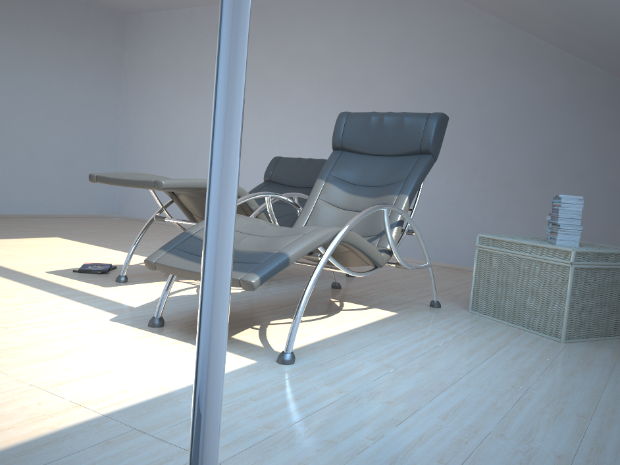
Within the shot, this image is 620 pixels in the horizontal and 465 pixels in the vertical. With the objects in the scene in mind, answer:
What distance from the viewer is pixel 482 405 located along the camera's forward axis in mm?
2079

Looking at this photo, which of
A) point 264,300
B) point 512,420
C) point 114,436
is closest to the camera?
point 114,436

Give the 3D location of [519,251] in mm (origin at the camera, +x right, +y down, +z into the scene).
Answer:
(1239, 113, 3427)

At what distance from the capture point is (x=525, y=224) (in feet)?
18.3

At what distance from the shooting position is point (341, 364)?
2.44m

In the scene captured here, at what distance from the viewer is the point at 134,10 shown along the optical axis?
26.9 feet

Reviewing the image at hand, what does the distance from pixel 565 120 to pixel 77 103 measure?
20.2ft

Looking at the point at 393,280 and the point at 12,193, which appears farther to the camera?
the point at 12,193

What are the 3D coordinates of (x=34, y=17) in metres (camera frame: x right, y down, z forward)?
(-3.44, -2.68, 7.37)

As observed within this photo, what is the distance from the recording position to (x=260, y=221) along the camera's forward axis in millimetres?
3040

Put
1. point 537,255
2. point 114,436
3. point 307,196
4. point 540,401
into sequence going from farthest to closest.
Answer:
point 307,196 → point 537,255 → point 540,401 → point 114,436

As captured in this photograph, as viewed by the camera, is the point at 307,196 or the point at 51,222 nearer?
the point at 307,196

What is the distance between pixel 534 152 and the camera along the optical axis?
18.1 feet

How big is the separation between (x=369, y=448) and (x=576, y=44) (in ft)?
13.8

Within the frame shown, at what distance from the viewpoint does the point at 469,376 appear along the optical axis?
2.41 meters

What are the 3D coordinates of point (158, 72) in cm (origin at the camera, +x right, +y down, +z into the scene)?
(-211, -223, 820)

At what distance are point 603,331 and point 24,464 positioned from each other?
299 centimetres

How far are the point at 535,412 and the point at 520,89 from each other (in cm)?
423

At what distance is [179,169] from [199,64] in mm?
1419

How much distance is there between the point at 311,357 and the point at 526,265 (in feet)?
5.15

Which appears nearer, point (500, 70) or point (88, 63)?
point (500, 70)

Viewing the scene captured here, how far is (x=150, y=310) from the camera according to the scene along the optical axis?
3.11 m

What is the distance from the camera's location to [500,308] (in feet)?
11.6
